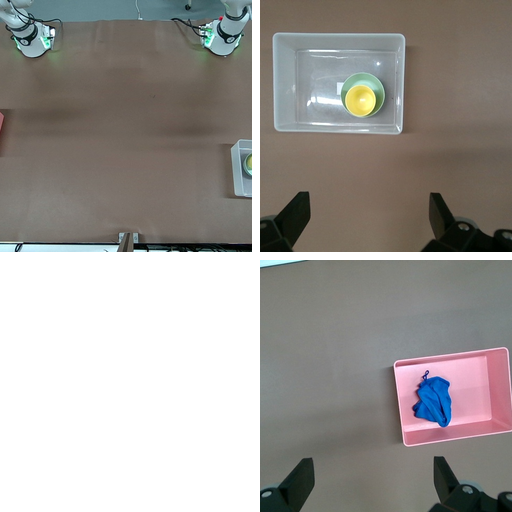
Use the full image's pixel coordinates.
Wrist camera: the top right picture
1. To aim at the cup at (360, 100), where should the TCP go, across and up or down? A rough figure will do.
left: 5 centimeters / up: 10 centimeters
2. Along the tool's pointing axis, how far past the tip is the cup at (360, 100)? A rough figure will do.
37 centimeters
